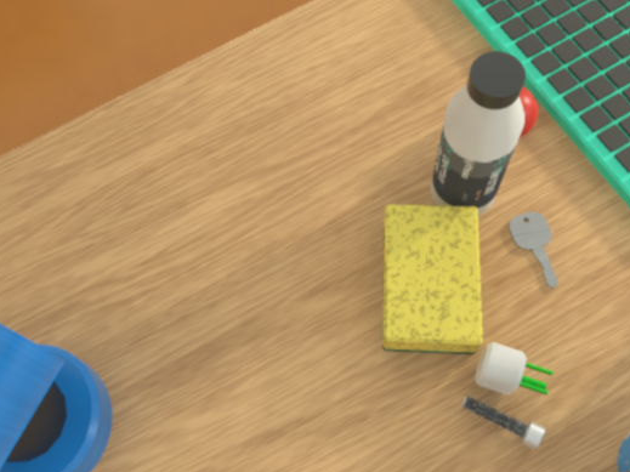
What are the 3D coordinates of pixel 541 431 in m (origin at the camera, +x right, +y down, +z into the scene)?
(0.139, 0.120, 0.477)

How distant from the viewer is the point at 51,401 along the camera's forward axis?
0.45 metres

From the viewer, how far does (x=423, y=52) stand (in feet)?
1.97

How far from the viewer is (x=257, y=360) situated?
20.33 inches

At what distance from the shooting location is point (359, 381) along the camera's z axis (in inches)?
20.00

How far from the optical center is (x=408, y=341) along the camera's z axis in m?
0.49

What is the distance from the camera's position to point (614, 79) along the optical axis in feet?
1.85

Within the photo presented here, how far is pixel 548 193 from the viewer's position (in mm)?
552

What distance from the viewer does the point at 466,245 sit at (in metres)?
0.51
